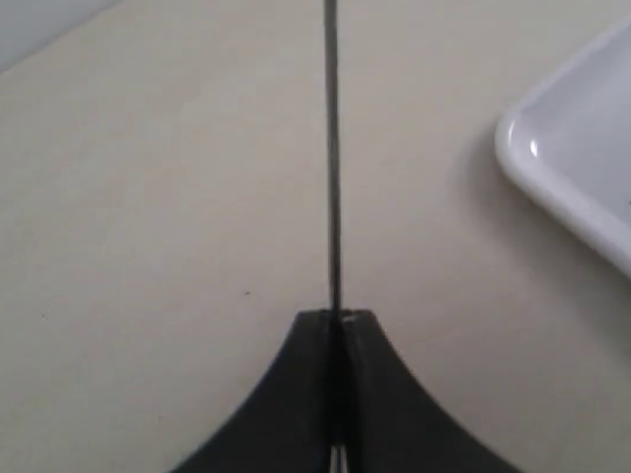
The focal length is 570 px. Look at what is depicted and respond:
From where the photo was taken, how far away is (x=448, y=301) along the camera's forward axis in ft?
0.722

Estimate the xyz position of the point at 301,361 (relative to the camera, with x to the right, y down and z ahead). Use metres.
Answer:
(-0.002, 0.020, 0.095)

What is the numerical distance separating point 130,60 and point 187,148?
8.0 cm

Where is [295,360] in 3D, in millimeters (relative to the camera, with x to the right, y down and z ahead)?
(-3, 20, 95)

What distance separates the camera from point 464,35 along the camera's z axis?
0.915ft

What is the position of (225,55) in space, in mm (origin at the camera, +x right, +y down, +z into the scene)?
(-49, -99, 311)

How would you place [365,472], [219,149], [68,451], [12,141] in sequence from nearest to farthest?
[365,472], [68,451], [219,149], [12,141]

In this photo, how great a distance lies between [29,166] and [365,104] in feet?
0.583

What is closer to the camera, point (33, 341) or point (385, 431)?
point (385, 431)

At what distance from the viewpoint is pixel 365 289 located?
230 millimetres

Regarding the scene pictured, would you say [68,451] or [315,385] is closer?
[315,385]

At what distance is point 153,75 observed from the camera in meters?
0.316

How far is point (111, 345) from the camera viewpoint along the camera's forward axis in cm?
24.5

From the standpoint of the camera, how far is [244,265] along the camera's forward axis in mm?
248

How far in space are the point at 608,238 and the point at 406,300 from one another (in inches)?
3.03

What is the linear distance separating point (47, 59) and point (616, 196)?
315 mm

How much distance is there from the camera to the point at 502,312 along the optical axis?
214mm

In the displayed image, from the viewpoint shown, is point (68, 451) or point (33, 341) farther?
point (33, 341)

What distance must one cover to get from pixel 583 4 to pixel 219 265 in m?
0.212

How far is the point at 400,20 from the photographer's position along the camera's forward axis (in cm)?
29.3

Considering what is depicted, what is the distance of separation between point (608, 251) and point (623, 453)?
0.220 ft

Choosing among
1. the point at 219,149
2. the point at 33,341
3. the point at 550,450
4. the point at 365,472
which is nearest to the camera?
the point at 365,472

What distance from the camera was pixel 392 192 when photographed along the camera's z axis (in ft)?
0.812
